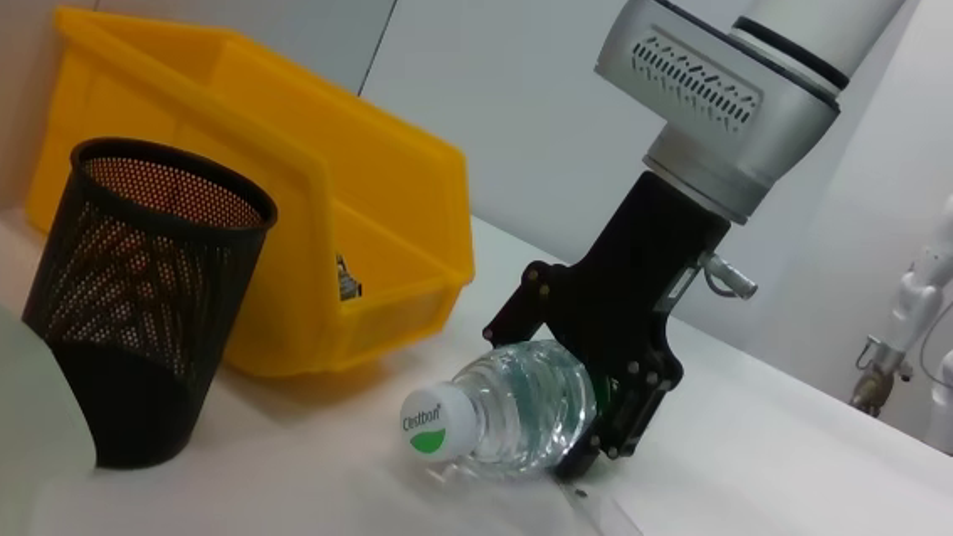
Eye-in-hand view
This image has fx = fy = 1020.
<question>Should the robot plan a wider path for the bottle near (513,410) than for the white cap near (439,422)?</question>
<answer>yes</answer>
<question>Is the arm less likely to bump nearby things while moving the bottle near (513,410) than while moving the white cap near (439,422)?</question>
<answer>no</answer>
